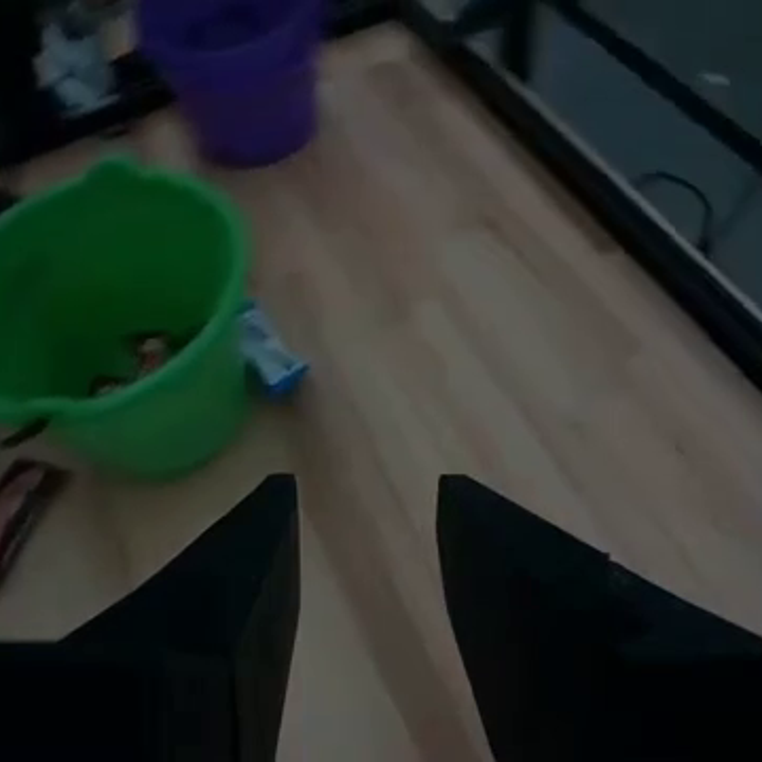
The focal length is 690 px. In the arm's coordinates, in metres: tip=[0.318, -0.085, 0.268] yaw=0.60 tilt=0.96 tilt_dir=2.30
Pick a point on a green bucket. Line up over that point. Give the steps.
Green bucket: at (106, 263)
Going straight down, the gripper lands at: (432, 732)
Error right in the picture ≈ -0.173 m
Error up in the picture ≈ 0.258 m
Picture right, in the arm's axes = (cos(yaw), sin(yaw)) = (cos(0.60), sin(0.60)) = (0.825, 0.565)
Picture up, in the arm's axes = (-sin(yaw), cos(yaw)) = (-0.565, 0.825)
Move = error right · picture right + error up · picture up = -0.173 · (0.825, 0.565) + 0.258 · (-0.565, 0.825) = (-0.288, 0.115) m
New position = tip + move = (0.318, -0.085) + (-0.288, 0.115) = (0.030, 0.030) m
Distance to move = √((-0.288)² + 0.115²) = 0.310 m
Lined up already (within 0.02 m)? 0.310 ≥ 0.02, so no
